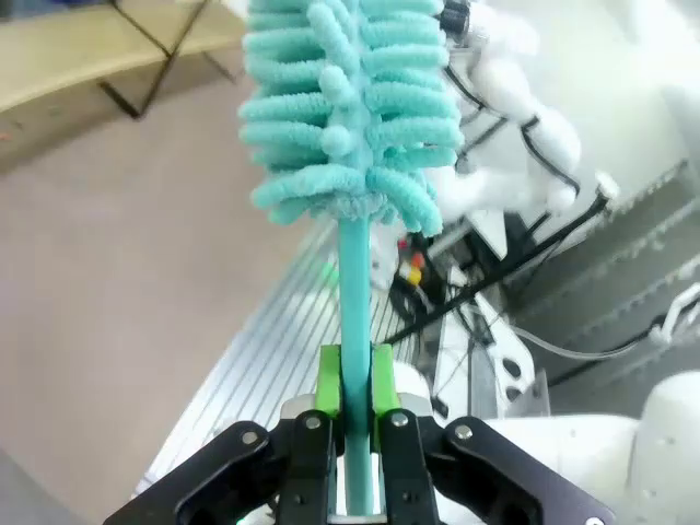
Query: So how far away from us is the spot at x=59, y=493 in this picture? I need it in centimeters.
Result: 31.5 cm, roughly.
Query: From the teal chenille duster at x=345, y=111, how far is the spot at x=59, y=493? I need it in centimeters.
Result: About 49.7 cm.
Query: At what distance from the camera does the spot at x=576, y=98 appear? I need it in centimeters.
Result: Roughly 295.1 cm from the viewpoint.
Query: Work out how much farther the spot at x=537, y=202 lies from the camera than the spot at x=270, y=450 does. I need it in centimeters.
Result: Just about 90.6 cm.
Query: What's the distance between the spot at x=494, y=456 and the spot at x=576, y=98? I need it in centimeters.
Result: Straight line: 383.0 cm.
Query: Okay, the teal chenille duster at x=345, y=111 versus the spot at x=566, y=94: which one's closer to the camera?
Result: Closer: the teal chenille duster at x=345, y=111
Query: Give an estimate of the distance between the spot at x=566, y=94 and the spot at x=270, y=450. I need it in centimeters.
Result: It comes to 382.1 cm.
